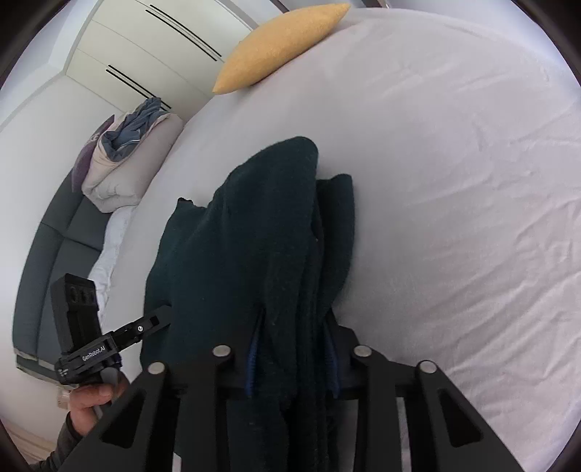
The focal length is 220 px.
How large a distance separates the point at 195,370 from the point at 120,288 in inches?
31.93

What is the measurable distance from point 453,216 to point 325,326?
89 millimetres

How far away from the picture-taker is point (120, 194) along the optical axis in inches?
37.15

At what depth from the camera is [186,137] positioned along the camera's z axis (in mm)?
857

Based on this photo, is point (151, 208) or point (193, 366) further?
point (151, 208)

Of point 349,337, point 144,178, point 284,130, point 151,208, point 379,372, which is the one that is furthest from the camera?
point 144,178

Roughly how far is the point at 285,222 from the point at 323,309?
0.049 metres

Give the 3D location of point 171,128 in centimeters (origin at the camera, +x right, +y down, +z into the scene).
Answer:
(-75.9, -74.9, 110.8)

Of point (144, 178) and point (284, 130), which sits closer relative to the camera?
point (284, 130)

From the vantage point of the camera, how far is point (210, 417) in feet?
0.148

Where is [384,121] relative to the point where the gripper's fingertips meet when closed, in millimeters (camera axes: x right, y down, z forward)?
(75, -143, 27)

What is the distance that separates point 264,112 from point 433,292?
1.248 ft

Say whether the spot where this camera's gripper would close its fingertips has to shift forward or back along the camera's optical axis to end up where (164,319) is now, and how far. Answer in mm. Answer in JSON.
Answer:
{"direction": "forward", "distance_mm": 50}

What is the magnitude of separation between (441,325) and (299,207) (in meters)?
0.095

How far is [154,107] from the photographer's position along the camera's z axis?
996mm

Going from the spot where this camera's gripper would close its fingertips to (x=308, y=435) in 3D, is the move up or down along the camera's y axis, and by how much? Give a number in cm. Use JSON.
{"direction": "down", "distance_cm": 5.2}

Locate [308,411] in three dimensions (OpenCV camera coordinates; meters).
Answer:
(0.007, 0.075, 0.084)

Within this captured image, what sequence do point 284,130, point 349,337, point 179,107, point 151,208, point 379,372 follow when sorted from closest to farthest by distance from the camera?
point 379,372 < point 349,337 < point 284,130 < point 151,208 < point 179,107

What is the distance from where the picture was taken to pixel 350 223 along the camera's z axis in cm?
12.9

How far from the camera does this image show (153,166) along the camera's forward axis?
1020mm

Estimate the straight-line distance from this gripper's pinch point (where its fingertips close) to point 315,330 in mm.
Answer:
32

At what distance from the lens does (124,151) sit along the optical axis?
848mm

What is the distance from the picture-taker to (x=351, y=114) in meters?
0.187

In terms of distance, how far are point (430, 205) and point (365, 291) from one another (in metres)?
0.062

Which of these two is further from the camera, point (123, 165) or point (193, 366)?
point (123, 165)

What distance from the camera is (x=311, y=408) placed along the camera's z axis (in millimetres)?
84

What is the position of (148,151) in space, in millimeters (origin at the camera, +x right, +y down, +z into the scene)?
(-811, -543, 978)
